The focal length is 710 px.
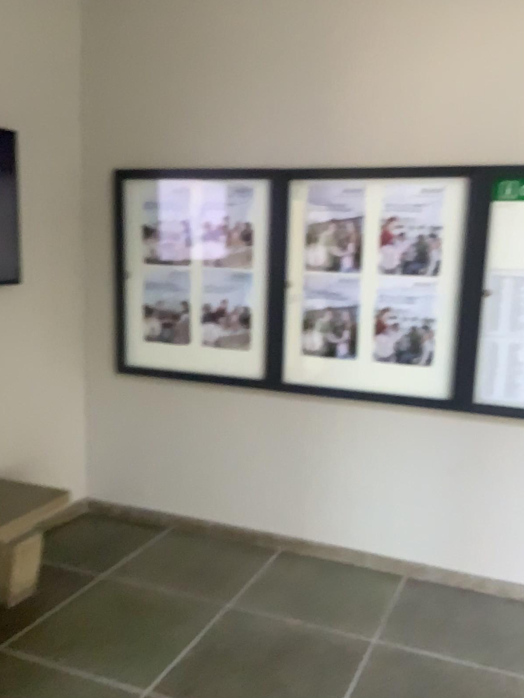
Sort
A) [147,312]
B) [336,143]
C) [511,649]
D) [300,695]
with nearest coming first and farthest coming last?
[300,695]
[511,649]
[336,143]
[147,312]

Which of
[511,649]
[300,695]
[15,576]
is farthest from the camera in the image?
[15,576]

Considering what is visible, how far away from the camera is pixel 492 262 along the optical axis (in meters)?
3.24

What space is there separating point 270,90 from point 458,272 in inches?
51.0

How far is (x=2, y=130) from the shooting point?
341 cm

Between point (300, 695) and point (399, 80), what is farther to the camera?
point (399, 80)

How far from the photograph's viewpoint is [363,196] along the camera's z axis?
11.2ft

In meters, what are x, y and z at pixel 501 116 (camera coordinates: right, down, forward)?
(1.06, -1.02, 3.14)

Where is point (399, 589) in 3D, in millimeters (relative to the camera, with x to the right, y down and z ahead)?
(660, 1157, 3386)

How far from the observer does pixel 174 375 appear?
3.97 meters

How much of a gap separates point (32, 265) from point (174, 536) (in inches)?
64.4

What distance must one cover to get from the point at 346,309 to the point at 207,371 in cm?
85

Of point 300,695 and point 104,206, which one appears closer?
point 300,695

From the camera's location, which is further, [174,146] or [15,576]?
[174,146]

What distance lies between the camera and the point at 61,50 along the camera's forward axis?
12.5 ft

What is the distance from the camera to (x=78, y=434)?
4.27 m

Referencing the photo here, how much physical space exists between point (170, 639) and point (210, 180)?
2.23 m

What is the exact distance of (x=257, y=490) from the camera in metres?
3.87

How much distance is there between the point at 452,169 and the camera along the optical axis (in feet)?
10.7

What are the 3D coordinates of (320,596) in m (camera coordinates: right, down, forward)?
(0.27, 1.16, 3.30)

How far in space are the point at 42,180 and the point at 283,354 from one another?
156 cm

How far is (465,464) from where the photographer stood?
3.41 metres

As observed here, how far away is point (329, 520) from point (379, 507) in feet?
0.94
